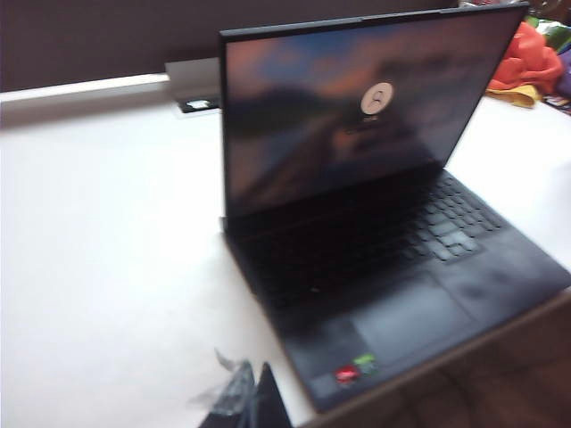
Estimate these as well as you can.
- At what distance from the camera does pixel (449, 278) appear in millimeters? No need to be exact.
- Approx. 467 mm
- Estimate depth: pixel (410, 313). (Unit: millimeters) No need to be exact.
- Approx. 427 mm
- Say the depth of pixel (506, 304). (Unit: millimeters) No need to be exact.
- Approx. 445 mm
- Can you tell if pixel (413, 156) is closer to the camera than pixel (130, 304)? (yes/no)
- No
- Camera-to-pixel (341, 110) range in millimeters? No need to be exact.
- Approx. 433 mm
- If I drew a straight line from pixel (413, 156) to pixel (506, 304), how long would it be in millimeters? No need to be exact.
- Approx. 225 mm
